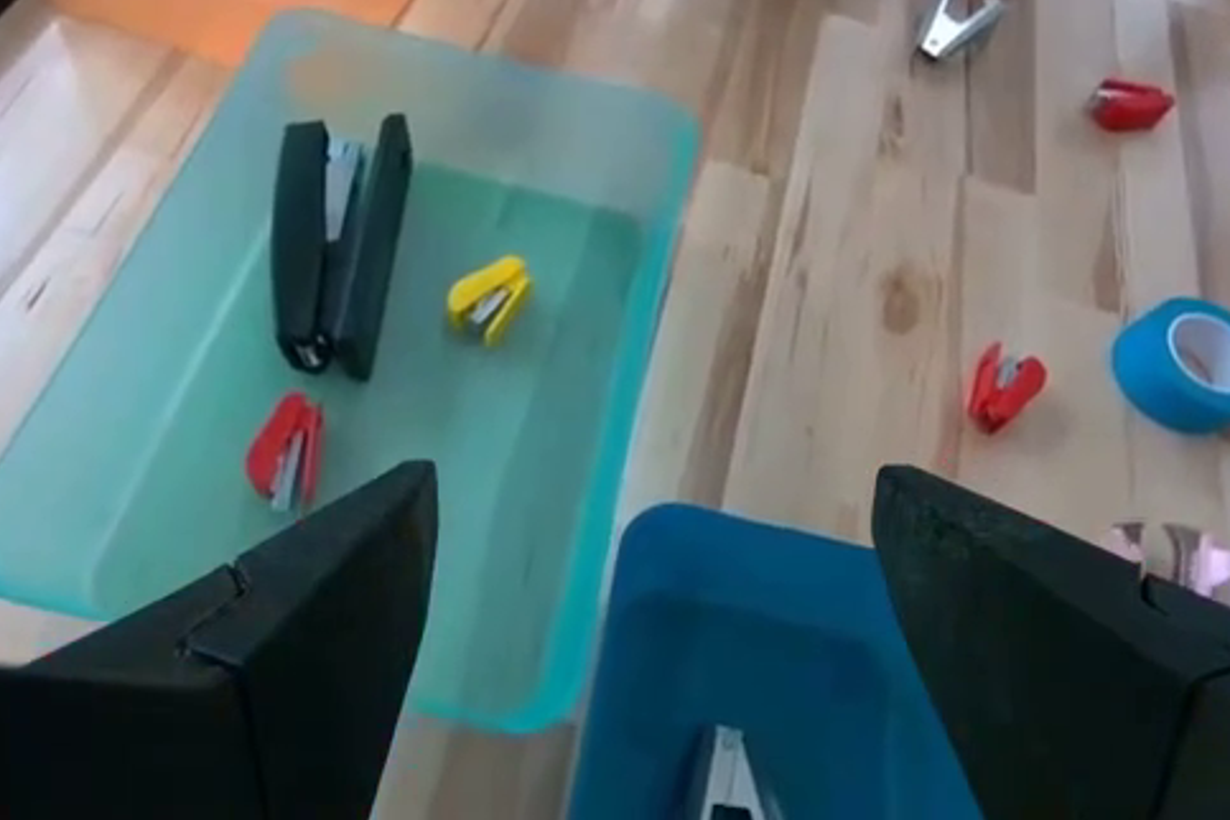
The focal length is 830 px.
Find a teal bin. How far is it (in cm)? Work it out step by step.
Pixel: (113, 508)
Opposite edges: (106, 295), (630, 426)
Apparent size = √((630 - 106)² + (426 - 295)²) = 540 px
True size ≈ 19.6 cm
Distance = focal length · true size / apparent size = 830 · 19.6 / 540 = 30.1 cm
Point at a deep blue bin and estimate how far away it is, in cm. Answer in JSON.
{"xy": [752, 637], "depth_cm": 31.6}
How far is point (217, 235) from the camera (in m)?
0.339
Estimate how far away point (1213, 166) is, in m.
0.478
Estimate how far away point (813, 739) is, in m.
0.301
